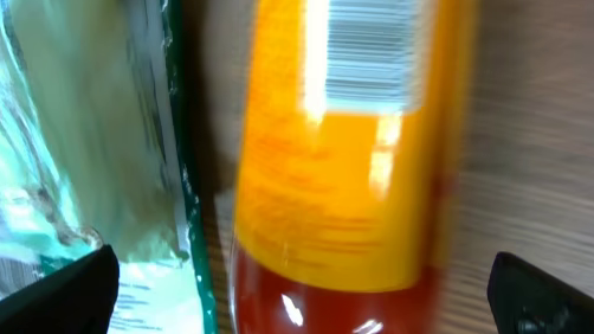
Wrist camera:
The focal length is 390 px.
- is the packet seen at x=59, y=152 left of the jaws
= yep
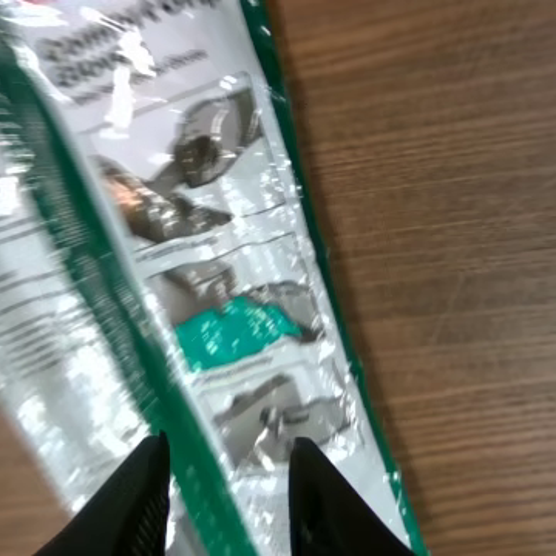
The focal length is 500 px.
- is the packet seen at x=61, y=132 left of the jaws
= yep
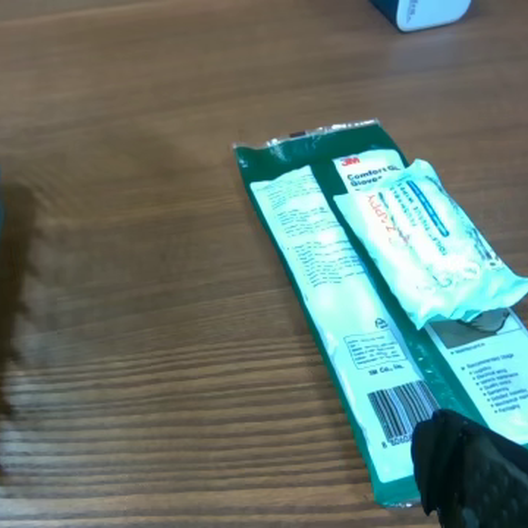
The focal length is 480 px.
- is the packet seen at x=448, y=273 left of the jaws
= nope
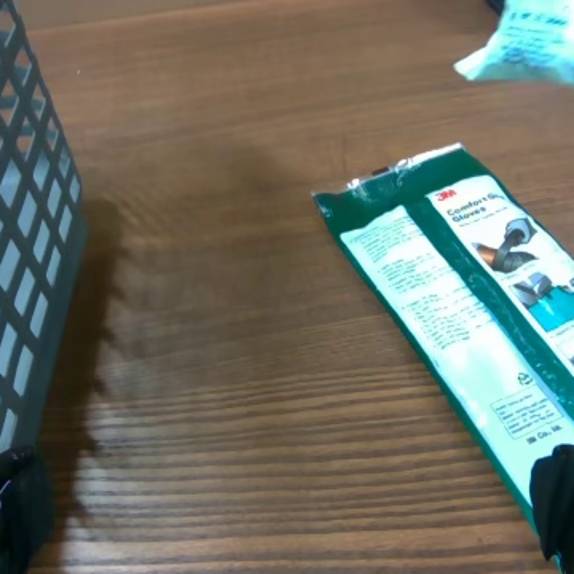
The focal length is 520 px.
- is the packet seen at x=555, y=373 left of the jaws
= nope
